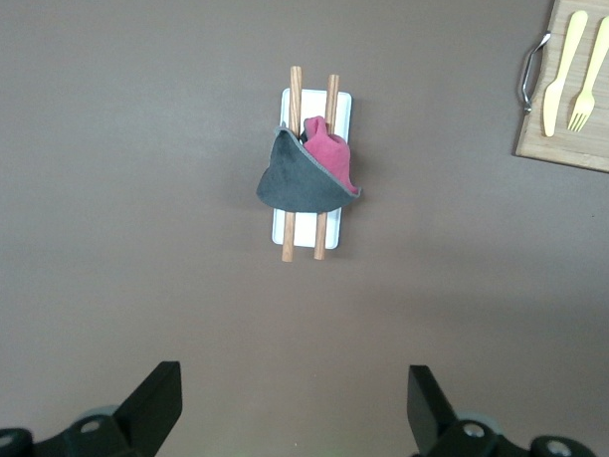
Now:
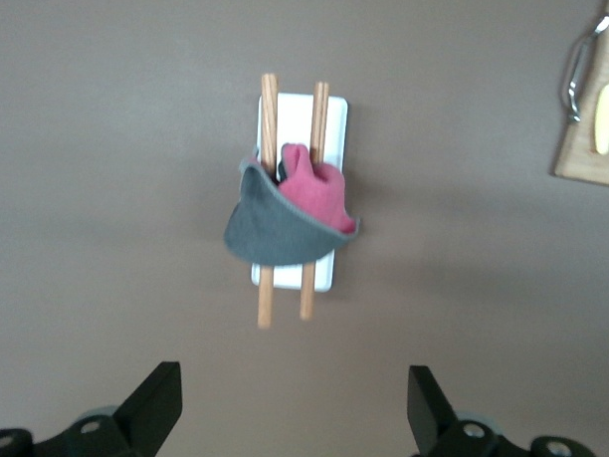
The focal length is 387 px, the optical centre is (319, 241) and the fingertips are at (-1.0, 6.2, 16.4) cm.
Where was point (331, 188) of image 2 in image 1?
[342, 148]
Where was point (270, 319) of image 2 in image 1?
[291, 255]
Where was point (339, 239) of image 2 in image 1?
[346, 195]
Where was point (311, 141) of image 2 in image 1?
[326, 119]
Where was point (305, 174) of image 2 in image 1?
[323, 136]
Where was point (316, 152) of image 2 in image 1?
[329, 127]
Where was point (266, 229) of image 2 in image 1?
[292, 179]
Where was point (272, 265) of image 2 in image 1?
[294, 211]
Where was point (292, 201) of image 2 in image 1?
[313, 156]
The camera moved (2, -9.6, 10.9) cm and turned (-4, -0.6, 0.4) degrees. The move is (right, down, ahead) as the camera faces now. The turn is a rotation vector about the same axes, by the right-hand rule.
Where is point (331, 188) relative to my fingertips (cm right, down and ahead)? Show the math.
Same point in image 1: (342, 148)
Lens distortion: small
Without the rotation = (342, 148) rotated by (4, 0.6, -0.4) degrees = (346, 119)
Disparity in y = 119 - 188 = -69 px
Pixels from centre = 119 - 241 = -122 px
Depth = (focal length × move down - pixels from centre × move ahead) / disparity = (387 × (-9.6) - (-122) × 10.9) / (-69) = (-3715.2 - (-1329.8)) / (-69) = -2385.4 / (-69) = 34.6 cm
Right of the camera = (x - centre x) × depth / focal length = (331 - 319) × 34.6 / 387 = 1.1 cm
Down from the camera = (y - centre y) × depth / focal length = (188 - 241) × 34.6 / 387 = -4.7 cm
From the fingertips = (right, down, depth) - fingertips = (1.1, -4.7, 34.6) - (-1.0, 6.2, 16.4) = (2.1, -10.9, 18.2) cm
Between the fingers? no
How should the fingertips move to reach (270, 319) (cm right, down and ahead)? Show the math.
Same point in image 1: (291, 255)
Lens distortion: small
Without the rotation = (291, 255) rotated by (4, 0.6, -0.4) degrees = (295, 228)
Disparity in y = 228 - 319 = -91 px
Pixels from centre = 228 - 241 = -13 px
Depth = (focal length × move down - pixels from centre × move ahead) / disparity = (387 × (-9.6) - (-13) × 10.9) / (-91) = (-3715.2 - (-141.7)) / (-91) = -3573.5 / (-91) = 39.3 cm
Right of the camera = (x - centre x) × depth / focal length = (270 - 319) × 39.3 / 387 = -5.0 cm
Down from the camera = (y - centre y) × depth / focal length = (319 - 241) × 39.3 / 387 = 7.9 cm
From the fingertips = (right, down, depth) - fingertips = (-5.0, 7.9, 39.3) - (-1.0, 6.2, 16.4) = (-4.0, 1.7, 22.9) cm
Between the fingers? no
